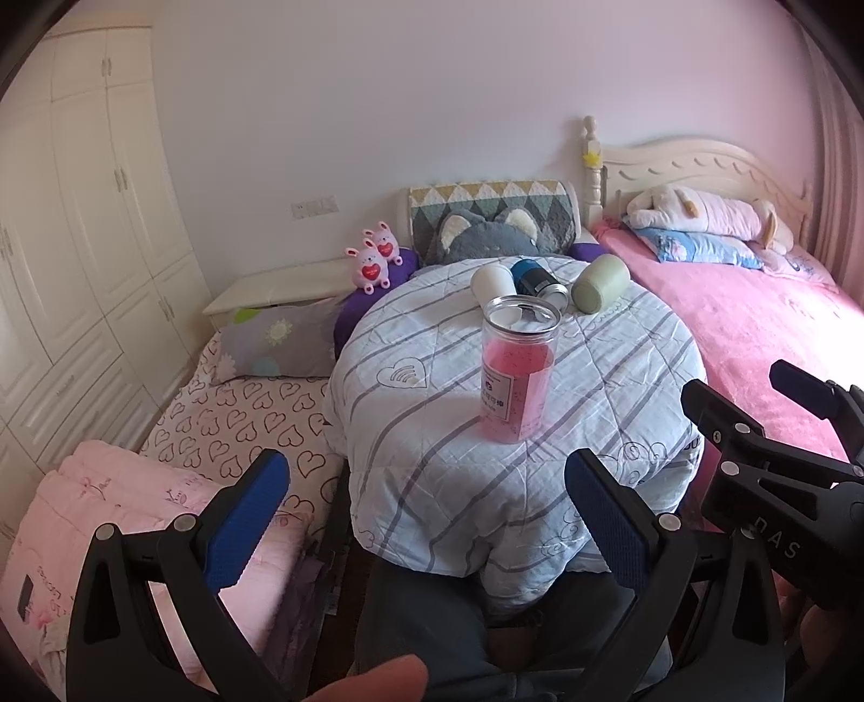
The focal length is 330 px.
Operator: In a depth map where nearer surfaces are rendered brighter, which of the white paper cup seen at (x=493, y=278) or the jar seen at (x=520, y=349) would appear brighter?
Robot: The jar.
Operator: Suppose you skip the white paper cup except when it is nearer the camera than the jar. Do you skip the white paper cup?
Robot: Yes.
